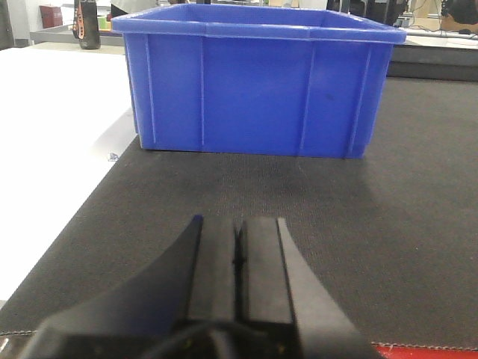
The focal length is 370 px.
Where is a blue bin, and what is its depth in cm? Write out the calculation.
Pixel: (228, 78)
Edges: (129, 74), (383, 85)
Span in the image = √((383 - 129)² + (85 - 74)²) = 254 px
Real span ≈ 32.1 cm
Depth = focal length · real span / span in the image = 370 · 32.1 / 254 = 46.8 cm
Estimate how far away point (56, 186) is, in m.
0.423
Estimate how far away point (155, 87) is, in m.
0.473
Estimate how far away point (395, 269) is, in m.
0.311
